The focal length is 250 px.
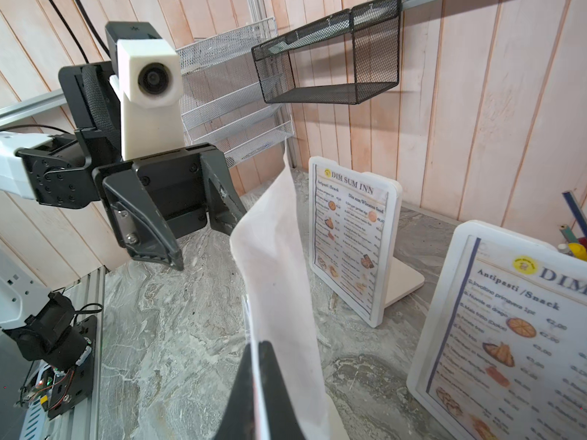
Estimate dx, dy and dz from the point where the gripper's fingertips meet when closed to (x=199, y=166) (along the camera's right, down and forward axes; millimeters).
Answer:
(-68, -92, 104)

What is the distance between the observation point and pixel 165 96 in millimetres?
152

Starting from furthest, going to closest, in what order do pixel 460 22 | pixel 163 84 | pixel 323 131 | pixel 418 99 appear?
1. pixel 323 131
2. pixel 418 99
3. pixel 460 22
4. pixel 163 84

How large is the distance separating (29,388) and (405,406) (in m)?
0.659

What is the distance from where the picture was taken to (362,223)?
34.4 cm

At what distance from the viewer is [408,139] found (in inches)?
22.71

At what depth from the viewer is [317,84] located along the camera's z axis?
2.266 feet

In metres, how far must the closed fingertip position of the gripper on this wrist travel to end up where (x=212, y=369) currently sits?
0.370

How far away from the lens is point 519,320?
0.726 ft

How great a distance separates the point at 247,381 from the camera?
7.2cm

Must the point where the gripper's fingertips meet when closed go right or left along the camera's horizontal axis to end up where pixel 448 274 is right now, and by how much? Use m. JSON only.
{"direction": "right", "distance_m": 0.157}

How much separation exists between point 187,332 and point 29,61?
2.167ft

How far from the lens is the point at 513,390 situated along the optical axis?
0.240 meters

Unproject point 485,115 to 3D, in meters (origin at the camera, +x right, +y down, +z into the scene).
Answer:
(0.319, -0.165, 0.462)

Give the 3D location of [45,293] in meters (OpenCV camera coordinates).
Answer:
(-0.440, 0.123, 0.380)

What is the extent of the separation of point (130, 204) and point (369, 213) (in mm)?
271

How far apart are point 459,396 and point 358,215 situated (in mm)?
206

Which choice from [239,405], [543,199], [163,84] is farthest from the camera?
[543,199]

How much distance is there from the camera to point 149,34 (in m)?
0.143

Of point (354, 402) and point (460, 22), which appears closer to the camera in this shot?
point (354, 402)

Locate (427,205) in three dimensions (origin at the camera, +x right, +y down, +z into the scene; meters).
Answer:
(0.301, -0.031, 0.613)

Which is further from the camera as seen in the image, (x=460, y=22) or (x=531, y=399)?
(x=460, y=22)

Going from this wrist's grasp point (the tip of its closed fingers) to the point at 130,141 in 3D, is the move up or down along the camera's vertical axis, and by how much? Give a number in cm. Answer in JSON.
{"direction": "up", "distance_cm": 10.5}

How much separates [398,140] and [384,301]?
14.55 inches

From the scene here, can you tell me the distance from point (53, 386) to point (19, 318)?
0.150 m

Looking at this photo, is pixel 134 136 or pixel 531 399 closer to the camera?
pixel 134 136

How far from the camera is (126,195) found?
0.486ft
